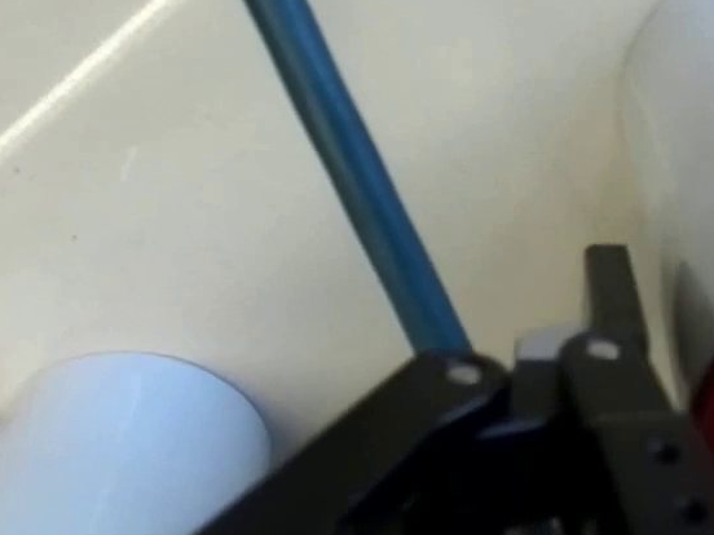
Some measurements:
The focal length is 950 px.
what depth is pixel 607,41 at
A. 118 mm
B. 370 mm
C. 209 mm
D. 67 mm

C

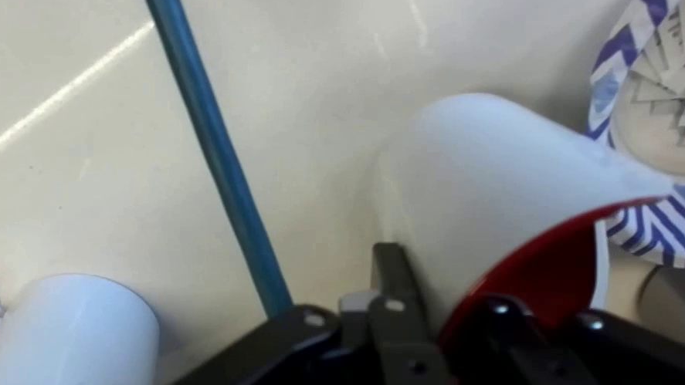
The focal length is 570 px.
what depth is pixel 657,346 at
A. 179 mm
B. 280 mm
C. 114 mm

C

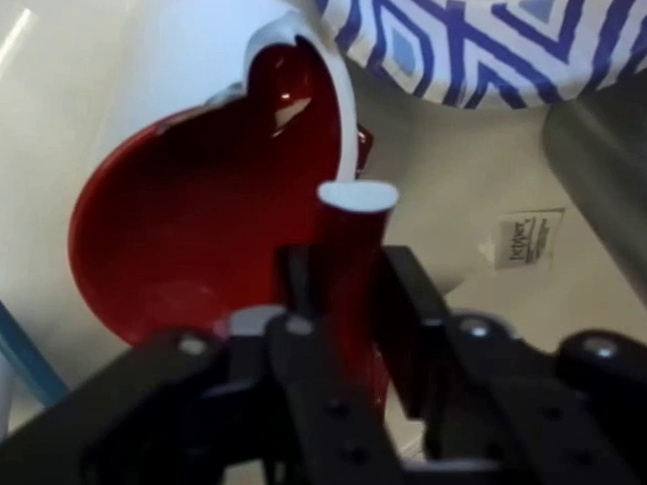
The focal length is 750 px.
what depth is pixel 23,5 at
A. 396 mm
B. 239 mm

B

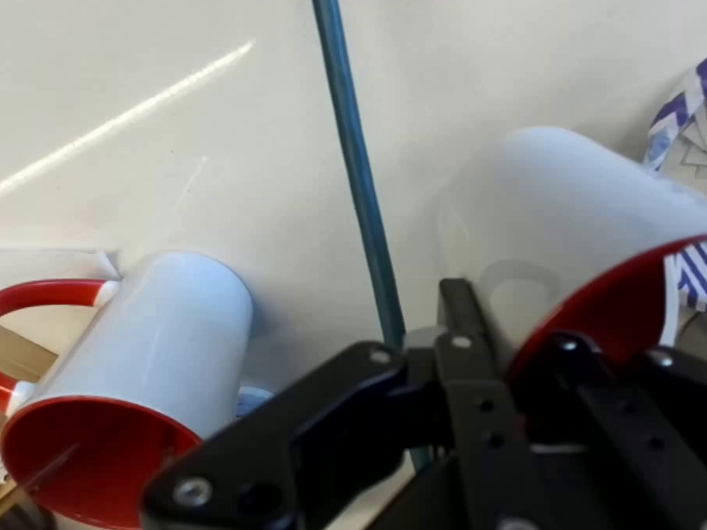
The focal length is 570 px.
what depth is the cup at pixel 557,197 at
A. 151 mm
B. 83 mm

A

